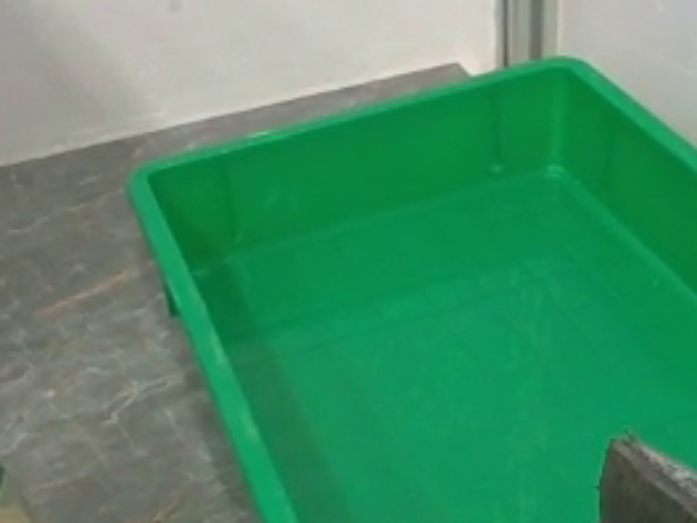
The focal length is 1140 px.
Q1. Between the surface at 637,516 and the green tray seen at 534,363, what's closest to the camera? Tell me briefly.
A1. The surface at 637,516.

Q2. What's the distance to the surface at 112,349 from the camera position in mm? Roughly is fine. Tell me briefly.
A2. Depth: 546 mm.

Q3. please estimate depth for the surface at 484,492
Answer in mm. Roughly is fine. Tell me briefly.
A3. The camera is 450 mm from the surface at 484,492.

Q4. what's the real distance the green tray seen at 534,363 to the surface at 17,423
Answer in mm. Roughly is fine. Tell me briefly.
A4. Around 235 mm, point to point.

